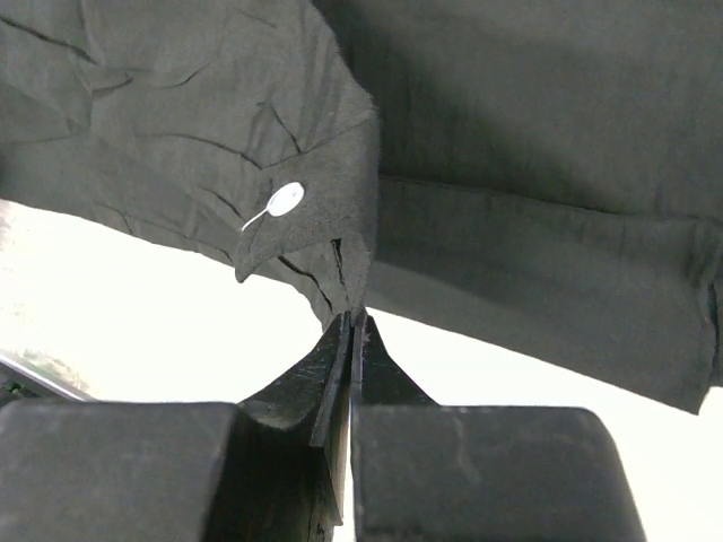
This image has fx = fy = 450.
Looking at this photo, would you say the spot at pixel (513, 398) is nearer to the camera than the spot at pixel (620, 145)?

no

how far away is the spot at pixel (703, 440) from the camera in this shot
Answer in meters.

0.237 m

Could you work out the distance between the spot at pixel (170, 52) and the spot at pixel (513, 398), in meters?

0.301 m

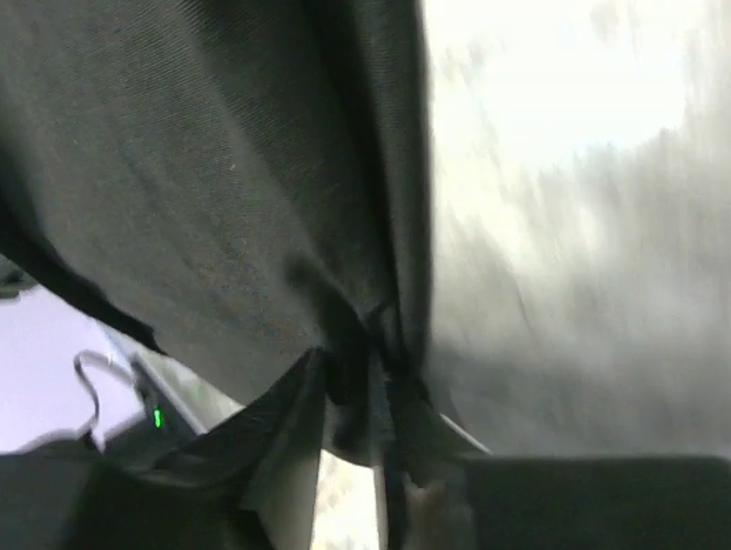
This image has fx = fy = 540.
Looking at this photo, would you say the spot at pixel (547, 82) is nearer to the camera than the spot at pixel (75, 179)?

yes

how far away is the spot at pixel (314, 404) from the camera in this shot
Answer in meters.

0.114 m

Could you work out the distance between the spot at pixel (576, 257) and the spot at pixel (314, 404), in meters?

0.061 m

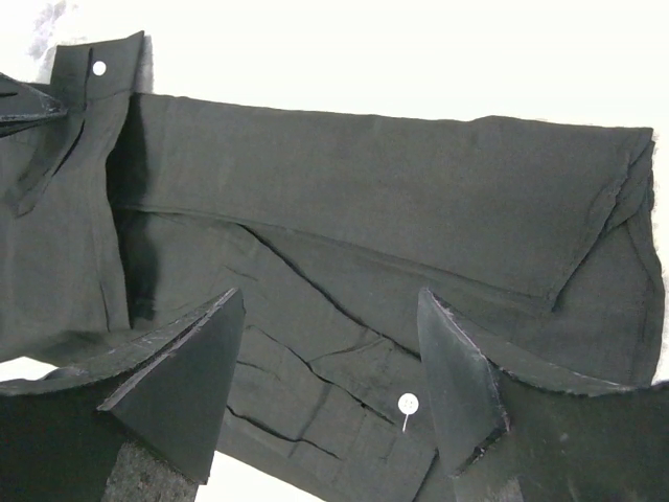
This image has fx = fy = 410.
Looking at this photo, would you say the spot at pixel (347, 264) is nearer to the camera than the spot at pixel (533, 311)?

no

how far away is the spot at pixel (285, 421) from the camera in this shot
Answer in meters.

0.306 m

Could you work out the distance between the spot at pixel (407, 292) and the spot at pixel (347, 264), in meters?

0.045 m

